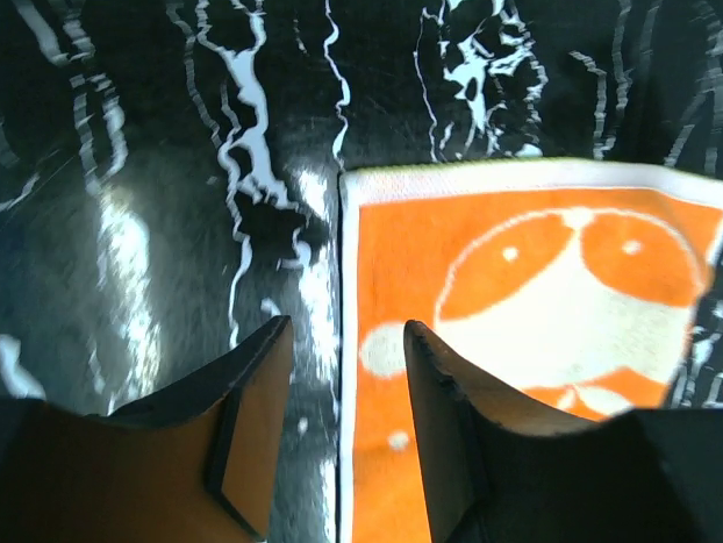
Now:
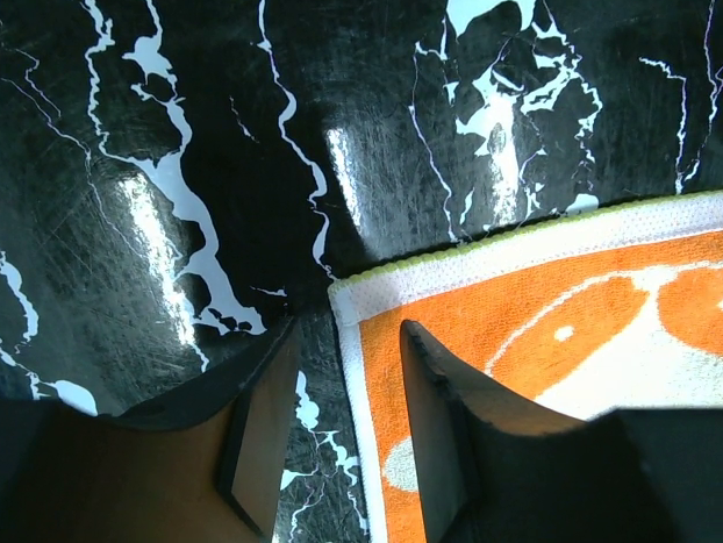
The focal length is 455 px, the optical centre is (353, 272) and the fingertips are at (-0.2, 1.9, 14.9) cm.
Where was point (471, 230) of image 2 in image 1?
[447, 155]
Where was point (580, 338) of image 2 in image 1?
[522, 261]
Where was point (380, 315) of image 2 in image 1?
[375, 206]
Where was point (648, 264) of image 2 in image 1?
[574, 206]
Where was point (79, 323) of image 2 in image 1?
[154, 169]
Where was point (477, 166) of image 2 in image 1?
[455, 107]
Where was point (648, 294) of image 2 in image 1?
[573, 231]
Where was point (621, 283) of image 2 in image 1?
[554, 218]
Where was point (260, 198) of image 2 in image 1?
[303, 97]
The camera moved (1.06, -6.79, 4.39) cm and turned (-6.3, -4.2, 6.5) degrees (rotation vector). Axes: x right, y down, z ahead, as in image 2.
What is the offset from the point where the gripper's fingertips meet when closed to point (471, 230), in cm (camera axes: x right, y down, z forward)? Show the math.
Same point in image 1: (447, 155)
Lens distortion: small
Without the rotation = (447, 155) rotated by (6.3, 4.2, -6.5) degrees = (469, 85)
Disparity in y = 85 − 230 = -145 px
Pixels from centre = 85 − 272 = -187 px
Depth = (focal length × move down − pixels from centre × move ahead) ÷ disparity = (455 × (-6.79) − (-187) × 4.39) ÷ (-145) = (-3089.45 − (-820.93)) ÷ (-145) = -2268.52 ÷ (-145) = 15.6 cm
Right of the camera = (x − centre x) × depth ÷ focal length = (471 − 353) × 15.6 ÷ 455 = 4.0 cm
Down from the camera = (y − centre y) × depth ÷ focal length = (230 − 272) × 15.6 ÷ 455 = -1.4 cm
Offset = (right, down, depth) − fingertips = (4.0, -1.4, 15.6) − (-0.2, 1.9, 14.9) = (4.2, -3.3, 0.7) cm
Between the fingers? no
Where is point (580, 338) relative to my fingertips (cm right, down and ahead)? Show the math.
Same point in image 1: (522, 261)
Lens distortion: small
Without the rotation = (522, 261) rotated by (6.3, 4.2, -6.5) degrees = (558, 188)
Disparity in y = 188 − 338 = -150 px
Pixels from centre = 188 − 272 = -84 px
Depth = (focal length × move down − pixels from centre × move ahead) ÷ disparity = (455 × (-6.79) − (-84) × 4.39) ÷ (-150) = (-3089.45 − (-368.76)) ÷ (-150) = -2720.69 ÷ (-150) = 18.1 cm
Right of the camera = (x − centre x) × depth ÷ focal length = (580 − 353) × 18.1 ÷ 455 = 9.0 cm
Down from the camera = (y − centre y) × depth ÷ focal length = (338 − 272) × 18.1 ÷ 455 = 2.6 cm
Offset = (right, down, depth) − fingertips = (9.0, 2.6, 18.1) − (-0.2, 1.9, 14.9) = (9.2, 0.7, 3.2) cm
Between the fingers? no
